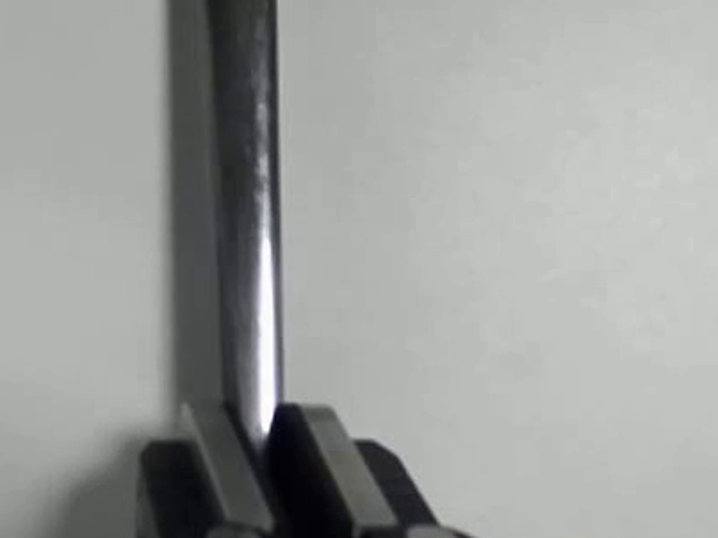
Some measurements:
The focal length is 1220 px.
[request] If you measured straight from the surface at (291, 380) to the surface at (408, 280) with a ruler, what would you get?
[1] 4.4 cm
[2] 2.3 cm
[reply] 2
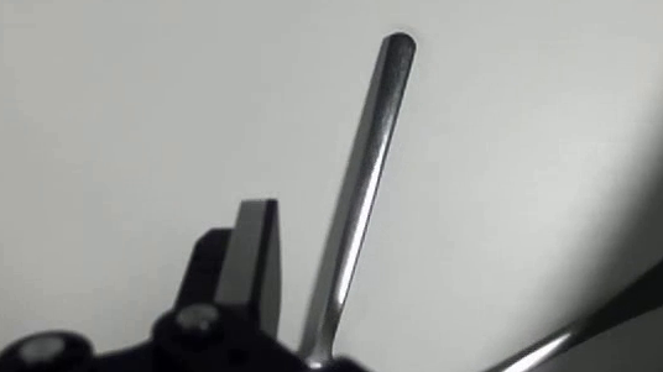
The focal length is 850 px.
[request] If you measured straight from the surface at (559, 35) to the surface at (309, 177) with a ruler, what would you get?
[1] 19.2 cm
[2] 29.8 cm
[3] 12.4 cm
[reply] 3
